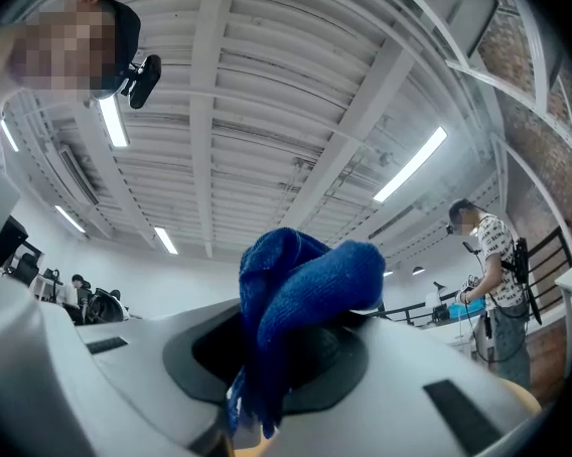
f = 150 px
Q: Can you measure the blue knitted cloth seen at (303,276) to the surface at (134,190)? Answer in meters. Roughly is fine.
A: I get 3.4 meters.
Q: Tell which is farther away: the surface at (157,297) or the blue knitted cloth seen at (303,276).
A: The surface at (157,297) is farther.
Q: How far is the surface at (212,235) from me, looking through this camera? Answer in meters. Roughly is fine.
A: Roughly 3.3 meters from the viewpoint.
